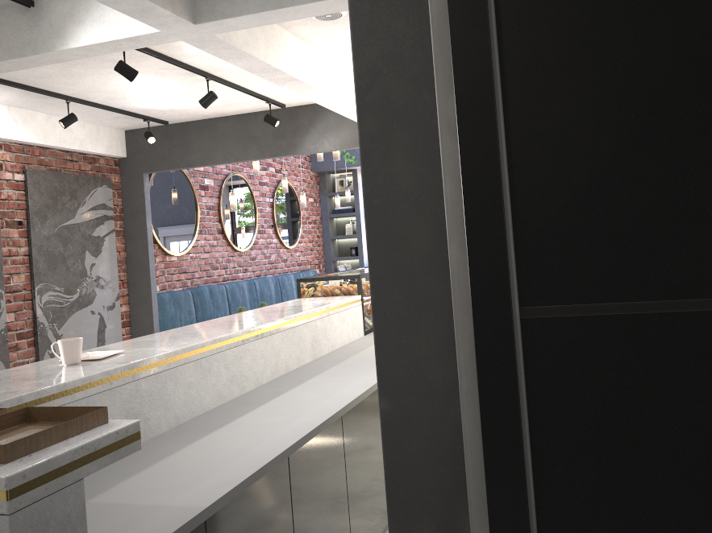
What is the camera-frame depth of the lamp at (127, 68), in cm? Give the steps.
Edges: (118, 61), (137, 74)
Real size parallel to the image plane ≈ 15.5 cm
Apparent size = √((137 − 118)² + (74 − 61)²) = 23 px
Focal length ≈ 720 px
Depth = focal length × real size / apparent size = 720 × 15.5 / 23 = 485.2 cm
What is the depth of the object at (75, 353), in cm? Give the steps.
Edges: (56, 357), (123, 350)
Real size parallel to the image plane ≈ 26.2 cm
Apparent size = √((123 − 56)² + (357 − 350)²) = 67 px
Depth = focal length × real size / apparent size = 720 × 26.2 / 67 = 281.6 cm
